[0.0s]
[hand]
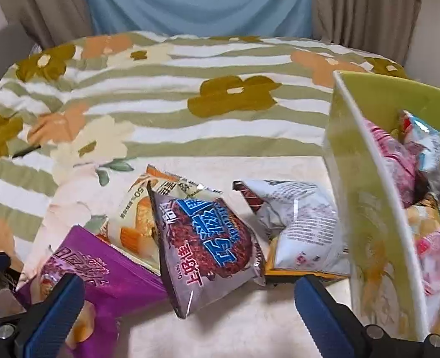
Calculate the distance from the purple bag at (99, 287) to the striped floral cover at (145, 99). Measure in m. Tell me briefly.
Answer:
About 0.687m, straight-line.
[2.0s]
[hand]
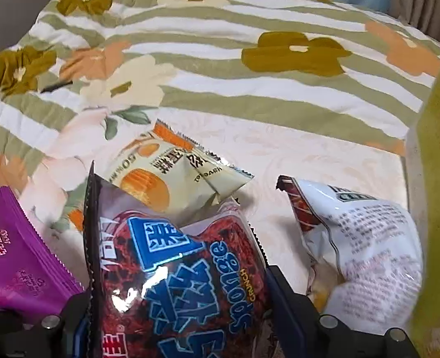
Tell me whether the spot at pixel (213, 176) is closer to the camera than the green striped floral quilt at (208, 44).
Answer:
yes
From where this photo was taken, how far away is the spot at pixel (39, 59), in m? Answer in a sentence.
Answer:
The depth is 0.627m.
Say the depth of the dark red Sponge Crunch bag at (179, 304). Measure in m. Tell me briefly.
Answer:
Close to 0.072m.
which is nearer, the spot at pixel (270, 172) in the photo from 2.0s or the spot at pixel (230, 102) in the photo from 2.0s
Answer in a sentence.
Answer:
The spot at pixel (270, 172) in the photo from 2.0s sits closer.
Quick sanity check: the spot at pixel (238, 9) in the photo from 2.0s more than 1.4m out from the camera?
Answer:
no
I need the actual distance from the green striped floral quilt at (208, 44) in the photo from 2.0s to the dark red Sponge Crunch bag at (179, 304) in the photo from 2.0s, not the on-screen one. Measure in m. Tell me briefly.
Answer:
0.673m
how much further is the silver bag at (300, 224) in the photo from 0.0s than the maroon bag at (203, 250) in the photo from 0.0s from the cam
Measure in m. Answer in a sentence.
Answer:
It's 0.025m deeper.
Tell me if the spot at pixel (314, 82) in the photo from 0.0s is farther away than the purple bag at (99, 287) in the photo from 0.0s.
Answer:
yes
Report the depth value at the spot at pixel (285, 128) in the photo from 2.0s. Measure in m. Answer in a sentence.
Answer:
That's 0.230m.
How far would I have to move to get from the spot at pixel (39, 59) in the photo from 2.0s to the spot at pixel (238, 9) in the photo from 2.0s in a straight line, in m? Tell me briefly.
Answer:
Best guess: 0.660m.
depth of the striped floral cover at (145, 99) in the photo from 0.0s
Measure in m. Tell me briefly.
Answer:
Roughly 0.749m.
